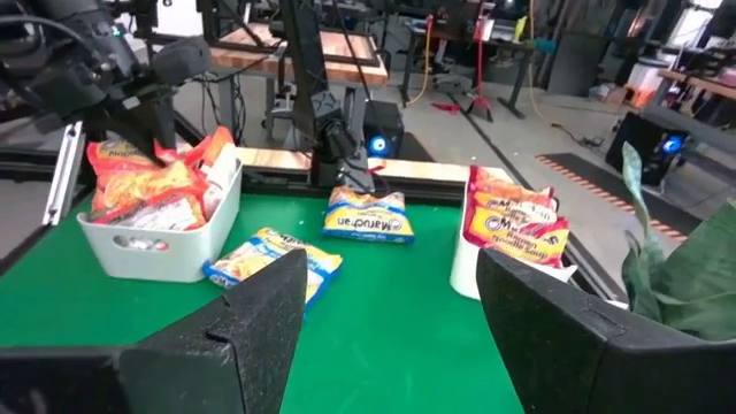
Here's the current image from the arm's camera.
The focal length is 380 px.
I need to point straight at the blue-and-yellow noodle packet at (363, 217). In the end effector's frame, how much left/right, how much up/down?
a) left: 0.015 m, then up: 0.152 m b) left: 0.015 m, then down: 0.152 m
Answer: b
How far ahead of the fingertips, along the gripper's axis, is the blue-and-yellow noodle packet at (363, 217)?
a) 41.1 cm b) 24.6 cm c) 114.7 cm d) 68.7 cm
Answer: a
